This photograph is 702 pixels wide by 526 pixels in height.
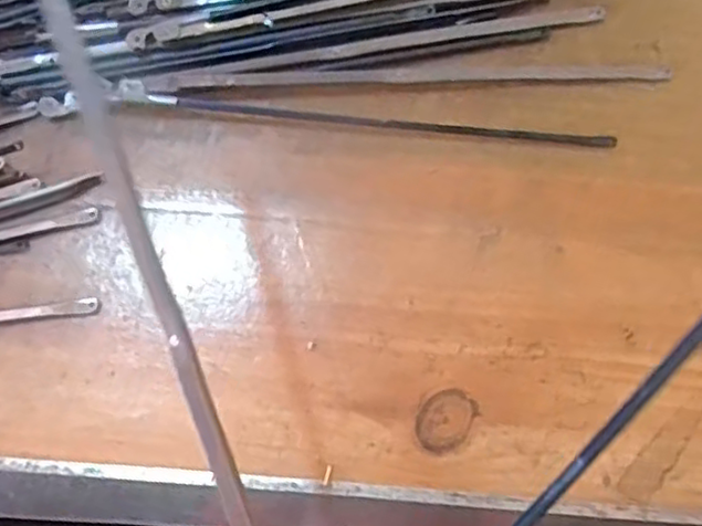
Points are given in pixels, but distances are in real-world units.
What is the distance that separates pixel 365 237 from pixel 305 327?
35 millimetres

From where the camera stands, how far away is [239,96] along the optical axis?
0.25m

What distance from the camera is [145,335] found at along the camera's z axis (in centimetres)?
23.8

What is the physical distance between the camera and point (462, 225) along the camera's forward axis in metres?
0.24

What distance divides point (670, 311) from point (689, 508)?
0.06 metres

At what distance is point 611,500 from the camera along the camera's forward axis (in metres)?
0.23

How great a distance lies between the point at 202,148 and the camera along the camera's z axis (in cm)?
25.0

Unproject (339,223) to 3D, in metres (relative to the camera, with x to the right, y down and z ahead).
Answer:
(-0.004, -0.013, 0.246)

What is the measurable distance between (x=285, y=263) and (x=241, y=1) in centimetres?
8.8

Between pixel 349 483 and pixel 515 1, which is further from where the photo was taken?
pixel 515 1

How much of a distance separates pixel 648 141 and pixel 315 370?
13.4 centimetres

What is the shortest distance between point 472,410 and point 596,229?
0.07 metres

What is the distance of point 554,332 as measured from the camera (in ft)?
0.78

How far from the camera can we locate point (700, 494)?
22.7 centimetres

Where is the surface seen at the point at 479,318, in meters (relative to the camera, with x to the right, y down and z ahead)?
(0.041, 0.018, 0.238)

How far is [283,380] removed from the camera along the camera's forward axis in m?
0.24

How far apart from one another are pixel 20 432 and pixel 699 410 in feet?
0.69

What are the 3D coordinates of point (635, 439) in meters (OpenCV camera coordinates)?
(0.087, 0.054, 0.230)

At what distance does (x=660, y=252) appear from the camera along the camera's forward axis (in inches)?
9.51

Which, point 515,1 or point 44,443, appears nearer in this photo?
point 44,443
